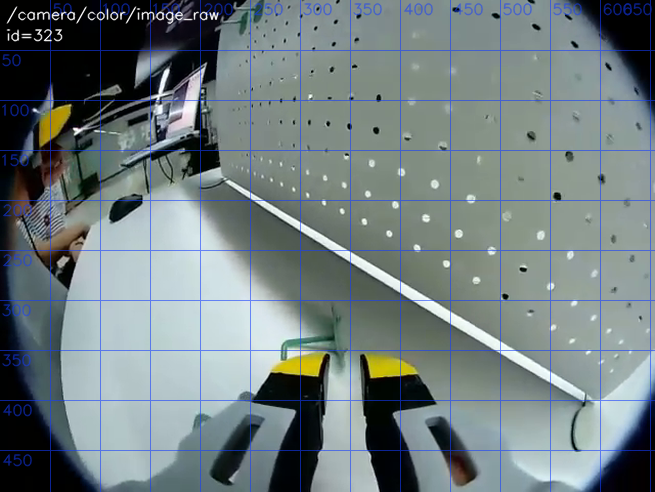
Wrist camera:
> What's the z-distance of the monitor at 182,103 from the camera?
48.3 cm
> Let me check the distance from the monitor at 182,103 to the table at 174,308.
80.0 cm
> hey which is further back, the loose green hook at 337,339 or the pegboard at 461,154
the loose green hook
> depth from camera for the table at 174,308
14.8 cm
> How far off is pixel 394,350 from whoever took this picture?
14.0 cm
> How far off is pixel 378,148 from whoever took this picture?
14.3 cm
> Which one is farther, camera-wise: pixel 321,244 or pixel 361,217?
pixel 321,244
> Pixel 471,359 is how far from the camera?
13.0 cm
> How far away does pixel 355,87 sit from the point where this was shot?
13.0 cm
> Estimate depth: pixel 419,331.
15.3 cm
